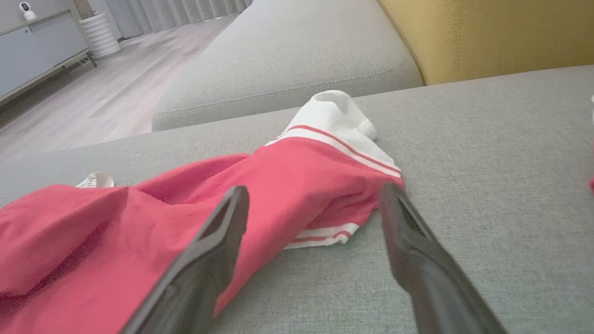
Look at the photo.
1. Estimate how far from the lens point x=8, y=154 is. (Unit: inches) Tell me briefly.
Roughly 65.6 in.
2. Looking at this photo, is point x=77, y=31 or point x=535, y=261 farther from where the picture was taken? Tell me briefly.
That's point x=77, y=31.
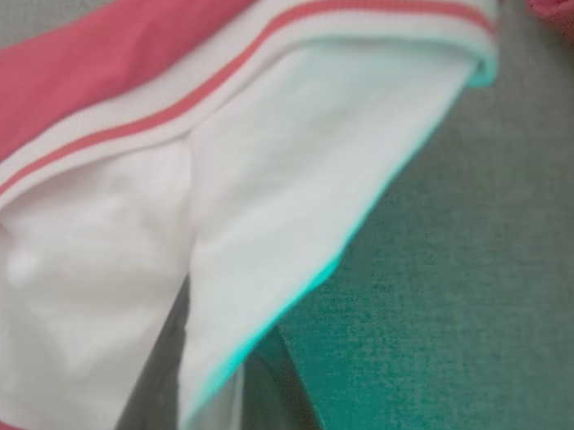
3. Estimate how far from the lens point x=553, y=246 is. (Unit: inches) Tell me briefly.
Roughly 5.3 in.
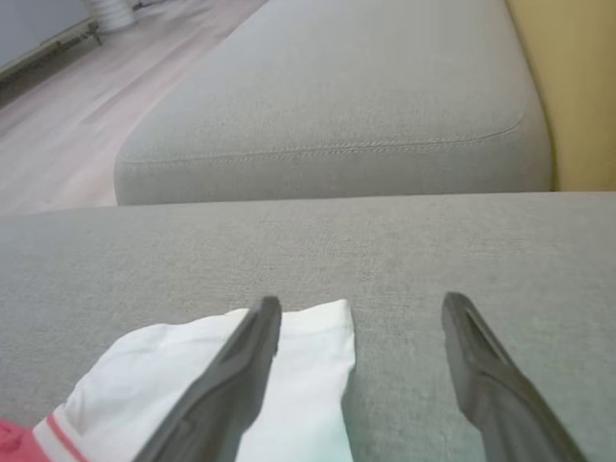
4. Estimate how far from the lens point x=591, y=338 is. (Unit: inches) Tell me briefly.
Roughly 6.4 in.
